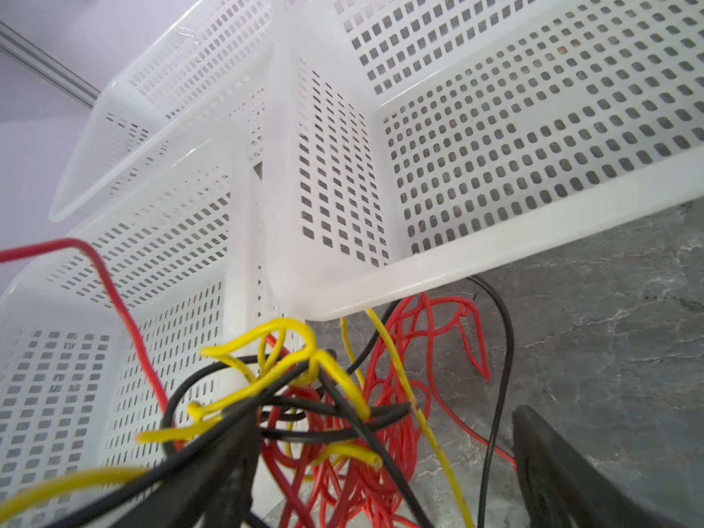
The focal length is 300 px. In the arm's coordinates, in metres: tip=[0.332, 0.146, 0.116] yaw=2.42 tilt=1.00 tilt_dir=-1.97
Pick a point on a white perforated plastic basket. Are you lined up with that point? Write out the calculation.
White perforated plastic basket: pixel (473, 130)
Spot straight below the gripper: (460, 416)
Offset right in the picture ≈ 0.037 m
Offset up in the picture ≈ 0.194 m
Picture right, in the arm's axes = (cos(yaw), sin(yaw)) = (cos(2.42), sin(2.42)) = (-0.751, 0.661)
Picture up, in the arm's axes = (-sin(yaw), cos(yaw)) = (-0.661, -0.751)
Move = offset right × picture right + offset up × picture up = 0.037 × (-0.751, 0.661) + 0.194 × (-0.661, -0.751) = (-0.156, -0.121) m
Target = tip + move = (0.332, 0.146) + (-0.156, -0.121) = (0.176, 0.025) m
Distance to move = √((-0.156)² + (-0.121)²) = 0.197 m
Lined up (within 0.02 m)? 0.197 ≥ 0.02, so no
